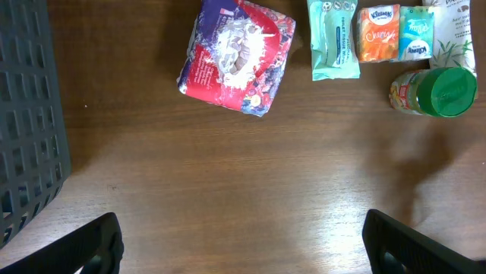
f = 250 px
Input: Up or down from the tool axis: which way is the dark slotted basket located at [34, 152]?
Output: Down.
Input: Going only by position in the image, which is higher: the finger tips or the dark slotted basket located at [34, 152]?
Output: The dark slotted basket located at [34, 152].
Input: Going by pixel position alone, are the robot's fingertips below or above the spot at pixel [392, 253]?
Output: Above.
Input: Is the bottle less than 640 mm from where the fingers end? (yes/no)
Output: Yes.
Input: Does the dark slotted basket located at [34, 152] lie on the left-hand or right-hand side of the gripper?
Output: Left.
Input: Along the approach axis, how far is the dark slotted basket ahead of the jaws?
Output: 172 mm.
